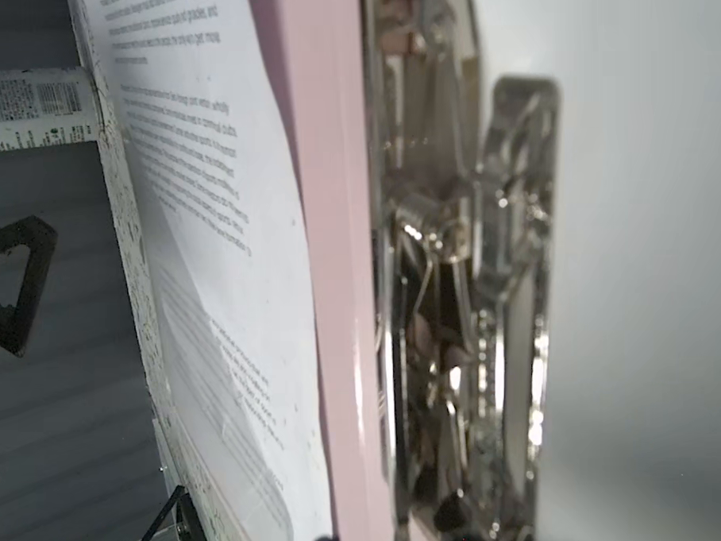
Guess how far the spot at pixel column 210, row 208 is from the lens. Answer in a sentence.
In this image, the depth of the spot at pixel column 210, row 208 is roughly 201 millimeters.

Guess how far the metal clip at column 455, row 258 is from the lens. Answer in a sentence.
In this image, the depth of the metal clip at column 455, row 258 is roughly 73 millimeters.

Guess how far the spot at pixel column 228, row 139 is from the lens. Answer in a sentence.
In this image, the depth of the spot at pixel column 228, row 139 is roughly 157 millimeters.

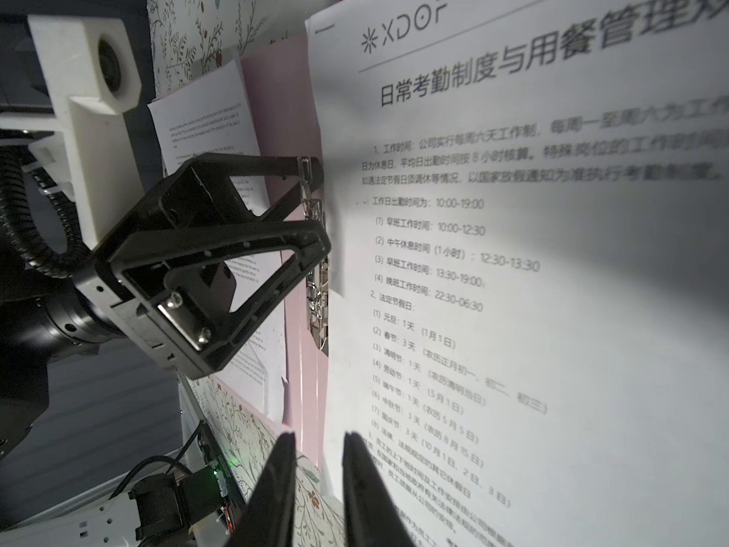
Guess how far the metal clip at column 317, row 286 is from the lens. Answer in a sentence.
In this image, the depth of the metal clip at column 317, row 286 is roughly 217 millimeters.

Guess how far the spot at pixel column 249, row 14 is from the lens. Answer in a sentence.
In this image, the depth of the spot at pixel column 249, row 14 is roughly 239 millimeters.

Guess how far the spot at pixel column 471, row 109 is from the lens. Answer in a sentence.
In this image, the depth of the spot at pixel column 471, row 109 is roughly 130 millimeters.

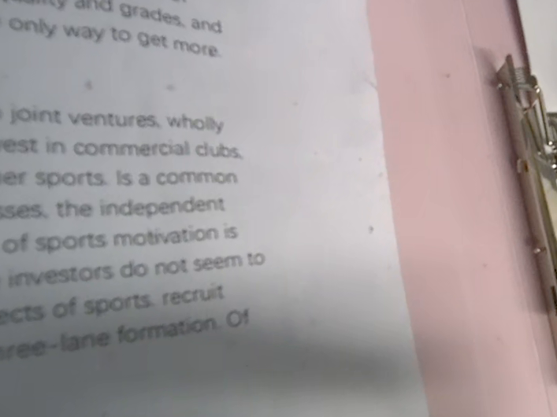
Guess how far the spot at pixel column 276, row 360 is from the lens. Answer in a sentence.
In this image, the depth of the spot at pixel column 276, row 360 is roughly 111 millimeters.

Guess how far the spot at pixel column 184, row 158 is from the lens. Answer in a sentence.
In this image, the depth of the spot at pixel column 184, row 158 is roughly 119 millimeters.

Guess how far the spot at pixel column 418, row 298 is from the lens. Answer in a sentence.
In this image, the depth of the spot at pixel column 418, row 298 is roughly 123 millimeters.

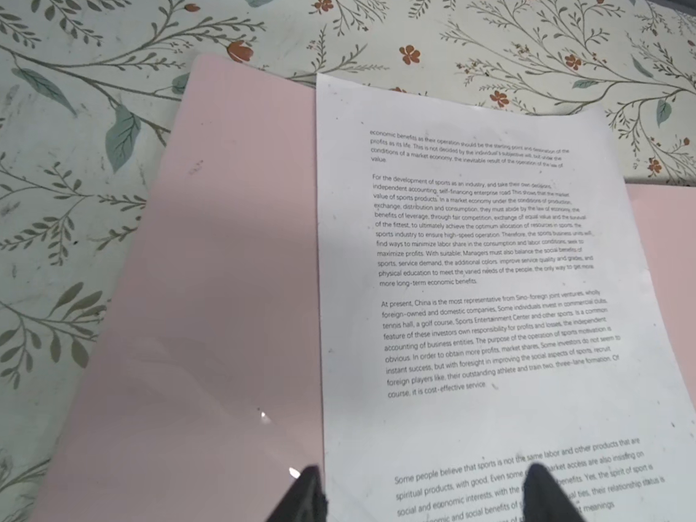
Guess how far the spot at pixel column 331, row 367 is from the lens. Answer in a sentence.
In this image, the depth of the spot at pixel column 331, row 367 is roughly 221 millimeters.

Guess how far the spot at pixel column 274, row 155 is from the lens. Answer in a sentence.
In this image, the depth of the spot at pixel column 274, row 155 is roughly 261 millimeters.

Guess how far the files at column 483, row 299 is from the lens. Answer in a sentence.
In this image, the depth of the files at column 483, row 299 is roughly 240 millimeters.

